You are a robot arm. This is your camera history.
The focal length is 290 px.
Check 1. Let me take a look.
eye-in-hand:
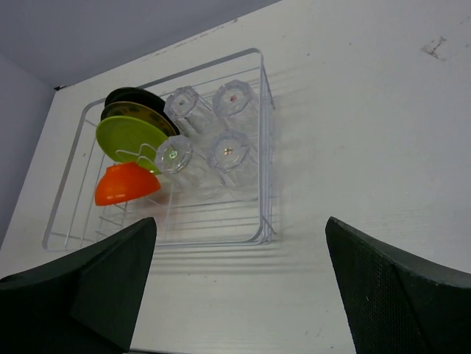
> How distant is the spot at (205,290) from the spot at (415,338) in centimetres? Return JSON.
{"estimate_cm": 41.2}
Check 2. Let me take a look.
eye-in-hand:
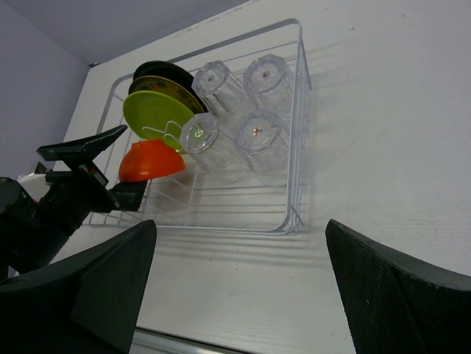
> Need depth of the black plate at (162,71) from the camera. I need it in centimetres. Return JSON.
{"estimate_cm": 47.9}
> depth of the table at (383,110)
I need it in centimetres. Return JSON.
{"estimate_cm": 41.2}
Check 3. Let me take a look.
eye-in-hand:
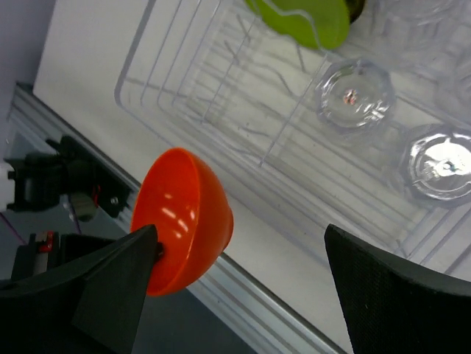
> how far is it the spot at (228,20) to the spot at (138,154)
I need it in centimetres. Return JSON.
{"estimate_cm": 26.3}
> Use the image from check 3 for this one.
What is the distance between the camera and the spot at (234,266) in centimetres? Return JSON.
{"estimate_cm": 44.3}
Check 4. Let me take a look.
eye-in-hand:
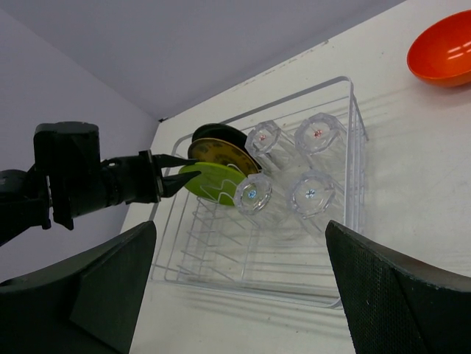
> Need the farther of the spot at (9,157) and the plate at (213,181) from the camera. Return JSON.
{"estimate": "spot at (9,157)"}
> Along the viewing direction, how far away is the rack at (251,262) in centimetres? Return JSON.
{"estimate_cm": 50.3}
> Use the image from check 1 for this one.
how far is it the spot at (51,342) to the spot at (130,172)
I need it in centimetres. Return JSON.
{"estimate_cm": 42.5}
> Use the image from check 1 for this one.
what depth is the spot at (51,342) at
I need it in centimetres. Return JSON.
{"estimate_cm": 7.0}
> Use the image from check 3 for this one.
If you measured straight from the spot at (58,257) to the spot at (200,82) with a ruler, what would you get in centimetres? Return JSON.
{"estimate_cm": 31.0}
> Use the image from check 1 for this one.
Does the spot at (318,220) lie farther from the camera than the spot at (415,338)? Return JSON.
{"estimate": true}
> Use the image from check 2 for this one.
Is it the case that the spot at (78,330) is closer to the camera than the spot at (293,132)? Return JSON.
{"estimate": true}
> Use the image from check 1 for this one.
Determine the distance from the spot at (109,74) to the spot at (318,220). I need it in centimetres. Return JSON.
{"estimate_cm": 74.6}
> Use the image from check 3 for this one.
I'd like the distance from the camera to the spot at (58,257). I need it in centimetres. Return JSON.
{"estimate_cm": 22.2}
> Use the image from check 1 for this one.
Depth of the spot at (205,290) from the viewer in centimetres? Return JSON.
{"estimate_cm": 45.0}
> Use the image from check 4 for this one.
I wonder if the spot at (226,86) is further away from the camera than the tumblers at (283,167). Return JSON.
{"estimate": true}
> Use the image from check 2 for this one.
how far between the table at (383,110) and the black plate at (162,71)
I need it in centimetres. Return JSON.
{"estimate_cm": 35.0}
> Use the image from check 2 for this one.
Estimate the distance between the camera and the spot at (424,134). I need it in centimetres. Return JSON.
{"estimate_cm": 37.3}
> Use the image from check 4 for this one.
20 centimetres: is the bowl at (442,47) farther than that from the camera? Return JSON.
{"estimate": true}
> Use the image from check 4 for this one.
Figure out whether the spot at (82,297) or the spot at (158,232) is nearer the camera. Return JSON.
{"estimate": "spot at (82,297)"}
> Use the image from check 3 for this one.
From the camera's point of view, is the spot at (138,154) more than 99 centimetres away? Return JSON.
{"estimate": false}
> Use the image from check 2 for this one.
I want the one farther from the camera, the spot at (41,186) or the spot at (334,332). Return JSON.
{"estimate": "spot at (41,186)"}
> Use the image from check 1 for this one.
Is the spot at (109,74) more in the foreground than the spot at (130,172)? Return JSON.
{"estimate": false}
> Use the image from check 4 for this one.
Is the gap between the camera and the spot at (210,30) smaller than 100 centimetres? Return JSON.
{"estimate": true}
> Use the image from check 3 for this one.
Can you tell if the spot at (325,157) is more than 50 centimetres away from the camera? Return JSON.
{"estimate": false}
